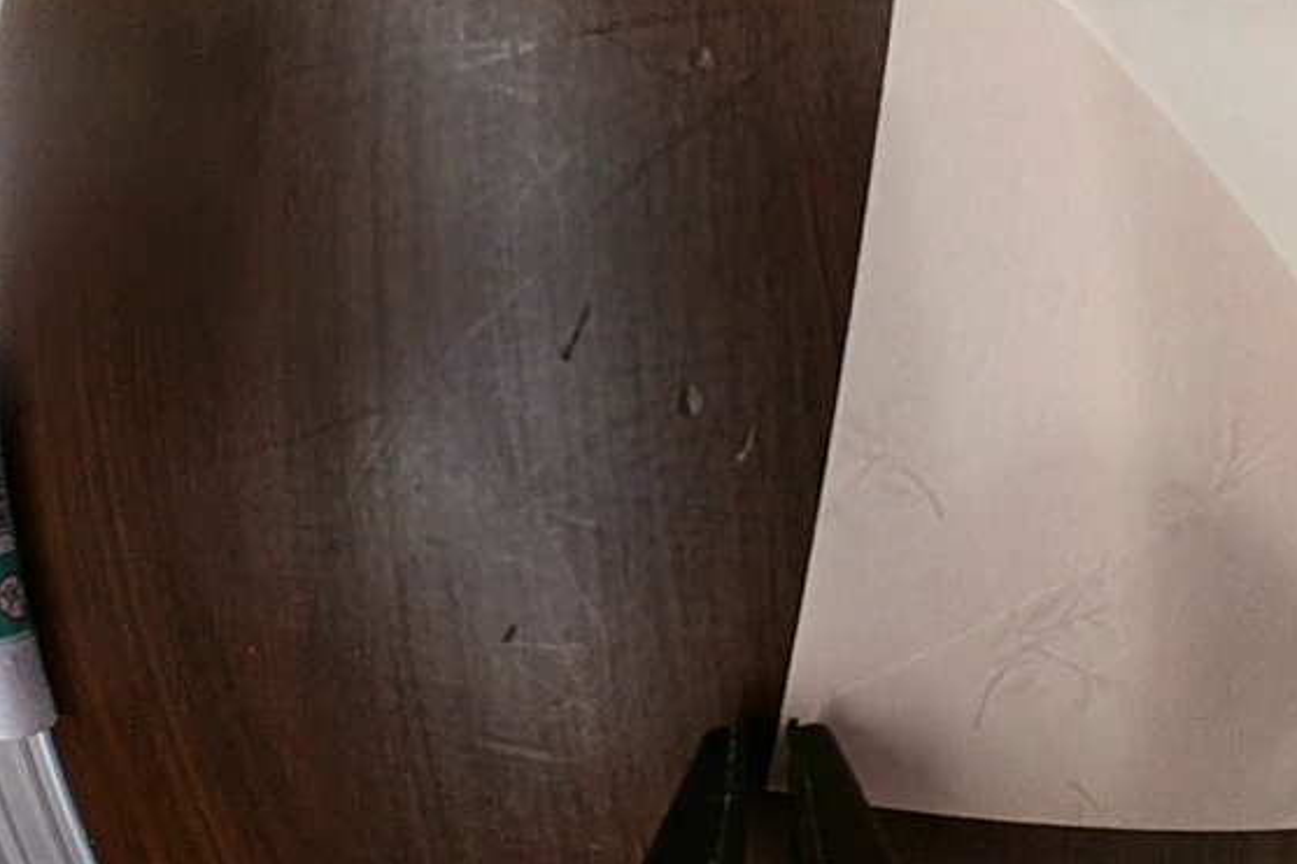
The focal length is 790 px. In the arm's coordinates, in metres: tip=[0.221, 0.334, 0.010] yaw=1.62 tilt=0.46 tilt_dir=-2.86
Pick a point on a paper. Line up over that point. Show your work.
Paper: at (1149, 564)
Where the gripper would land: (768, 756)
Error right in the image ≈ 0.048 m
Error up in the image ≈ 0.025 m
Image right, in the arm's axes = (cos(yaw), sin(yaw)) = (cos(1.62), sin(1.62)) = (-0.049, 0.999)
Image up, in the arm's axes = (-sin(yaw), cos(yaw)) = (-0.999, -0.049)
Move = error right × image right + error up × image up = 0.048 × (-0.049, 0.999) + 0.025 × (-0.999, -0.049) = (-0.027, 0.047) m
Goal = tip + move = (0.221, 0.334) + (-0.027, 0.047) = (0.194, 0.381) m
Distance to move = √((-0.027)² + 0.047²) = 0.054 m
Lined up to begin with (within 0.02 m)? 0.054 ≥ 0.02, so no
